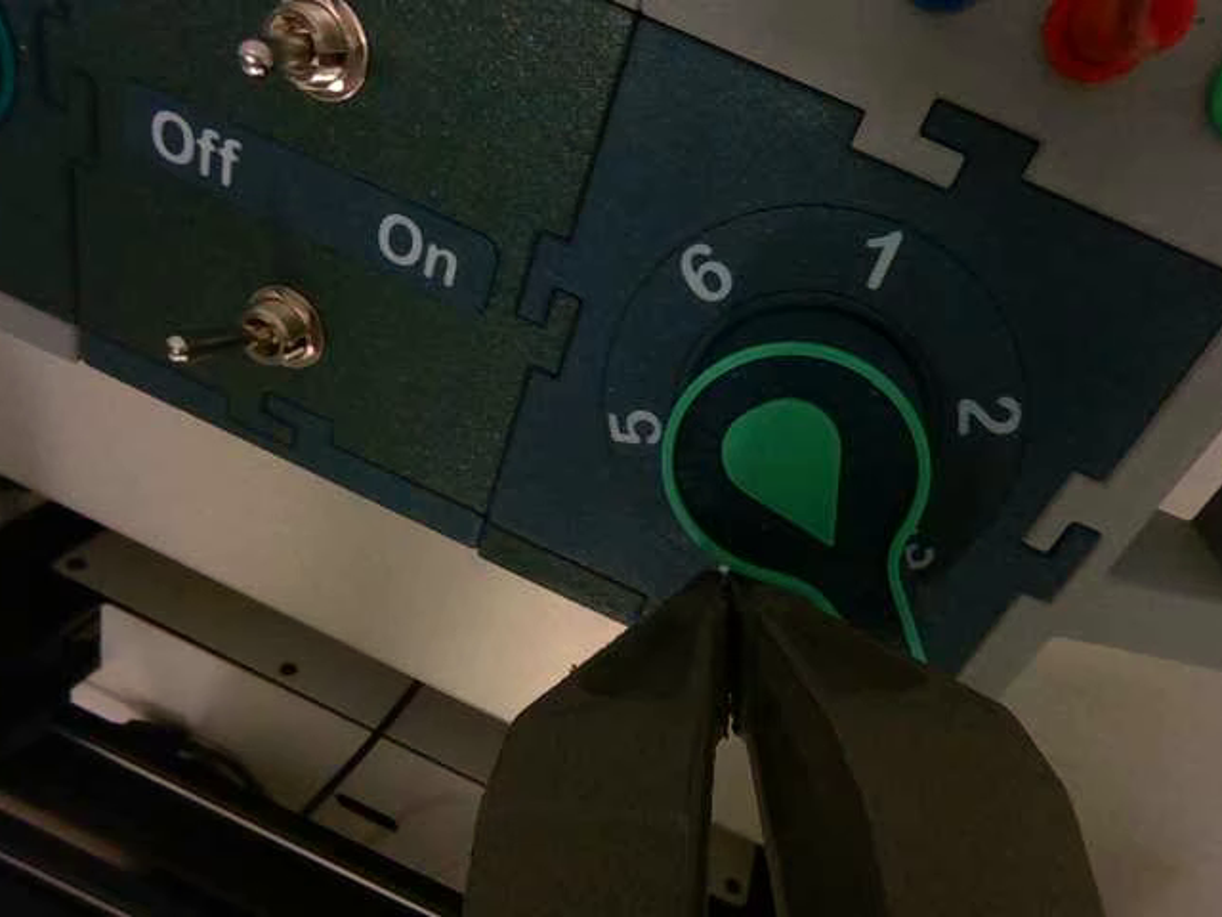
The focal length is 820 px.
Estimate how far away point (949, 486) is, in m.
0.141
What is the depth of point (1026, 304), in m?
0.125
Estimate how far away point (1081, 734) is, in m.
0.262
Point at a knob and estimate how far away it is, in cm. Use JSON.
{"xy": [799, 480], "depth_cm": 12.5}
